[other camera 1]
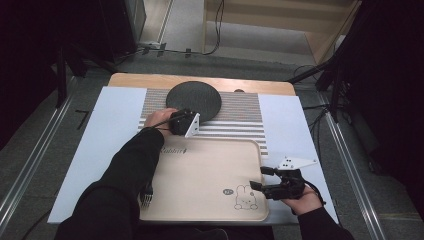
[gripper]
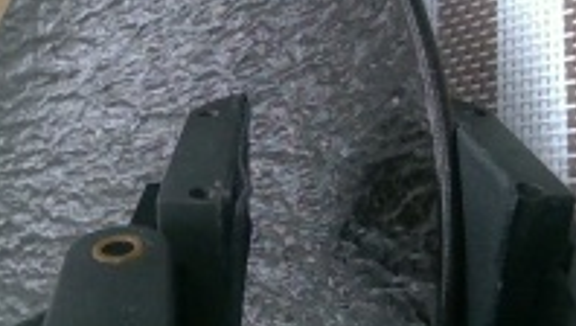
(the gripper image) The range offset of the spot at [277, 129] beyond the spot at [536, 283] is 3.9 cm.
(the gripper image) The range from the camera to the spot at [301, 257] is 11.6 cm.
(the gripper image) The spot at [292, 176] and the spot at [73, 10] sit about 10.7 cm from each other.
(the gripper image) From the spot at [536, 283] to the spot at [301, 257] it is 5.0 cm.
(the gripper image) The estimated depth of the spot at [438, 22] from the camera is 11.7 cm.
